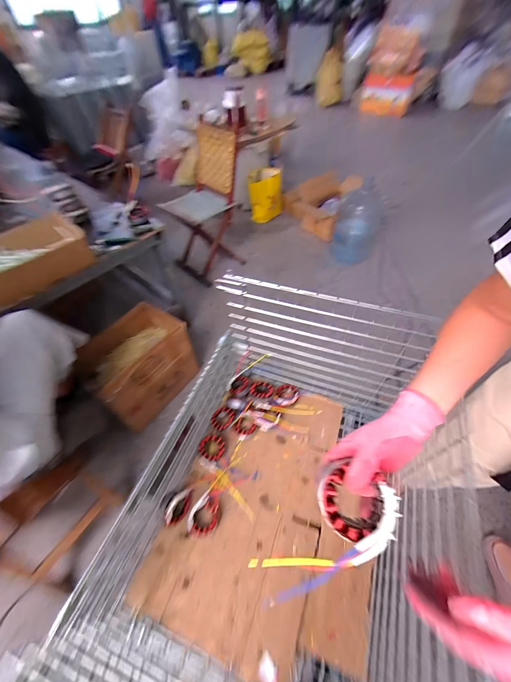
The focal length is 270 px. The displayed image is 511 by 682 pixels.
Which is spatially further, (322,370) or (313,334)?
(322,370)

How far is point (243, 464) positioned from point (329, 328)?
0.541m

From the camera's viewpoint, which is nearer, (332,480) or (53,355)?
(332,480)

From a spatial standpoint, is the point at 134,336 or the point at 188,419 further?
the point at 134,336

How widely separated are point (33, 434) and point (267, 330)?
642mm

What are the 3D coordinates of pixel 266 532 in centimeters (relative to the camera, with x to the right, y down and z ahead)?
(3.1, 55.8, 78.1)

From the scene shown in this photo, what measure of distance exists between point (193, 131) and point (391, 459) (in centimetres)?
278.9

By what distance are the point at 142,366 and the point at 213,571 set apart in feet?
2.151

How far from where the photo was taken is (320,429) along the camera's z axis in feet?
3.205

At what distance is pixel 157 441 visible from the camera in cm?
109.2

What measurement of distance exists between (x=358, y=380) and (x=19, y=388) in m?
0.928

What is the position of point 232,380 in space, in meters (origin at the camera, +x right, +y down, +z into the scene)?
(-0.087, 0.152, 1.029)

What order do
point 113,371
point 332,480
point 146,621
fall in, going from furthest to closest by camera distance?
point 113,371 > point 146,621 > point 332,480

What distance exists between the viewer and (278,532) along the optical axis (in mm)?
778

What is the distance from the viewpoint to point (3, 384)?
2.048 feet

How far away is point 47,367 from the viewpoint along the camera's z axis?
700mm

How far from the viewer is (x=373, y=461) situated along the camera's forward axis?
1.019ft

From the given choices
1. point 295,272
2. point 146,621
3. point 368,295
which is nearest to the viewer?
point 146,621

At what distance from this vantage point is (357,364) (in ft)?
2.663

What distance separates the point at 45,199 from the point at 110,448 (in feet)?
3.059

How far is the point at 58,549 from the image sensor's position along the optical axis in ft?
2.611

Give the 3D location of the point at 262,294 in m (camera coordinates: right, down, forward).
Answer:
(0.020, -0.126, 0.730)

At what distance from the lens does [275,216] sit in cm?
210.9
